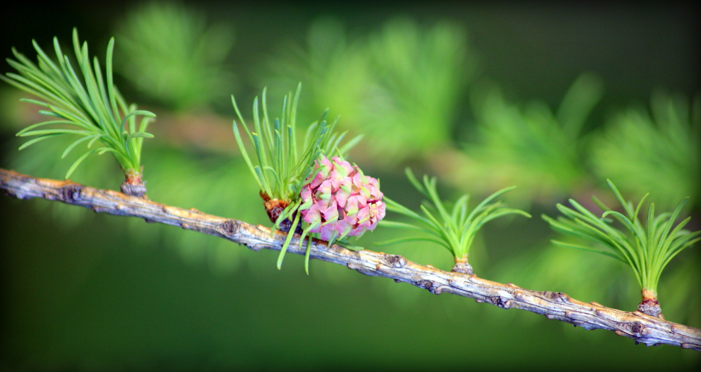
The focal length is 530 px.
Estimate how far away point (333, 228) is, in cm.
8.6
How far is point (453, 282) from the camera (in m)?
0.09
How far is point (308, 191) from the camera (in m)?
0.09
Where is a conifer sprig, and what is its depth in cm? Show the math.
Location: (448, 220)
Edges: (381, 221), (529, 216)
Apparent size = sqrt((529 - 381)^2 + (221 - 216)^2) = 148 px
Real size ≈ 2.7 cm
Distance = focal length * real size / apparent size = 530 * 2.7 / 148 = 9.7 cm
